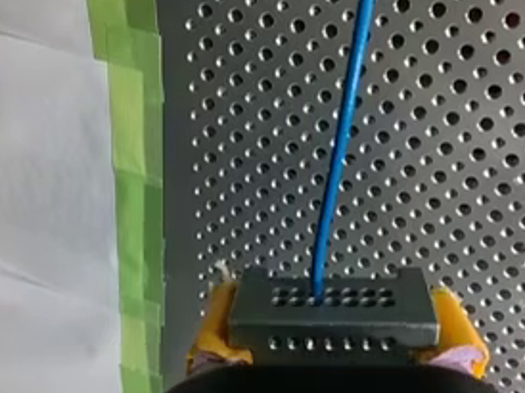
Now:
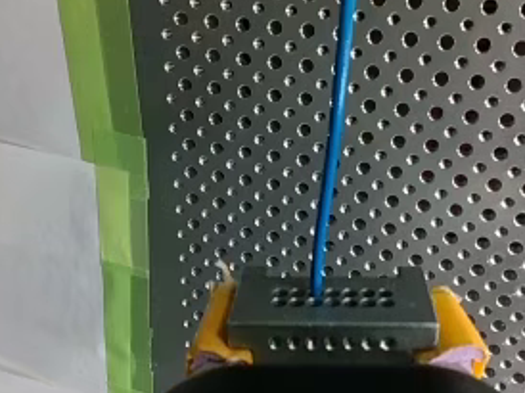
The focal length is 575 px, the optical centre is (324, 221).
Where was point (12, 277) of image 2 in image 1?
[22, 182]
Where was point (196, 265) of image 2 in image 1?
[211, 175]
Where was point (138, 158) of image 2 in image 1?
[153, 56]
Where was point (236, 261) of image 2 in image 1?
[253, 172]
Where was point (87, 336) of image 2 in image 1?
[98, 245]
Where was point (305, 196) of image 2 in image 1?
[328, 104]
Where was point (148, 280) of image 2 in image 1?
[161, 191]
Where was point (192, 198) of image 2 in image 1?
[209, 103]
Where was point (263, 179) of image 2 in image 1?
[284, 84]
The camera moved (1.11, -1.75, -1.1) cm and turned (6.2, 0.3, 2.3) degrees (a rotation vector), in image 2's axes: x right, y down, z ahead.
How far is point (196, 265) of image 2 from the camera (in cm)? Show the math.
In image 1: (211, 175)
Lens distortion: small
Corrected for the turn = (211, 175) rotated by (-6.2, -0.3, -2.3) degrees = (208, 242)
Shift in y = 242 − 265 = -23 px
Pixels from centre = 242 − 221 = 21 px
Depth = (focal length × move down − pixels from centre × move ahead) ÷ shift = (575 × (-1.75) − 21 × (-1.1)) ÷ (-23) = (-1006.25 − (-23.1)) ÷ (-23) = -983.15 ÷ (-23) = 42.7 cm
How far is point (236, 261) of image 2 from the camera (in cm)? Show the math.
In image 1: (253, 172)
Lens distortion: small
Corrected for the turn = (253, 172) rotated by (-6.2, -0.3, -2.3) degrees = (250, 237)
Shift in y = 237 − 261 = -24 px
Pixels from centre = 237 − 221 = 16 px
Depth = (focal length × move down − pixels from centre × move ahead) ÷ shift = (575 × (-1.75) − 16 × (-1.1)) ÷ (-24) = (-1006.25 − (-17.6)) ÷ (-24) = -988.65 ÷ (-24) = 41.2 cm
